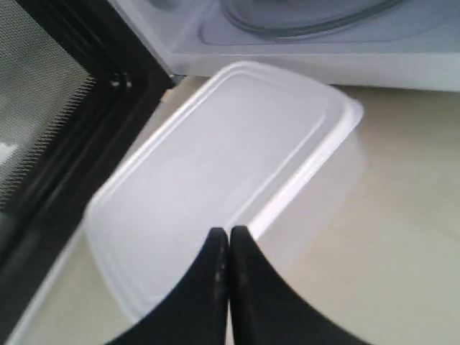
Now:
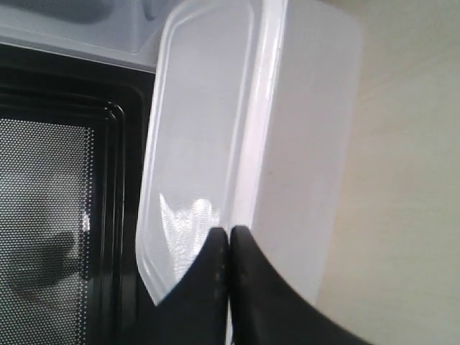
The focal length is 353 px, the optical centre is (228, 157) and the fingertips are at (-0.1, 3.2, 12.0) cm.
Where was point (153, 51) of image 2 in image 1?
[186, 65]
